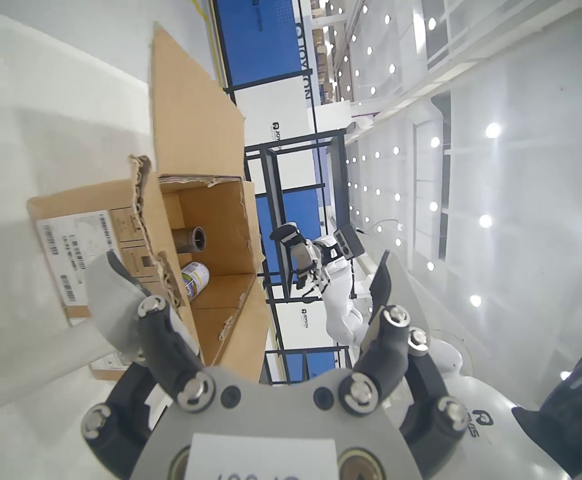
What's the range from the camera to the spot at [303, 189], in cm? Around 314.4 centimetres.
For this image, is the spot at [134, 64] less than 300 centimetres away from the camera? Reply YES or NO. YES
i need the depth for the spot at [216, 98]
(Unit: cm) The camera is 28.5 centimetres from the spot at [216, 98].
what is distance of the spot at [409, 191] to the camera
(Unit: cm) Roughly 488.8 centimetres.
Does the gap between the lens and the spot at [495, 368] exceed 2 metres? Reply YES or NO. YES
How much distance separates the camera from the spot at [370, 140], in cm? Around 573.7 centimetres.
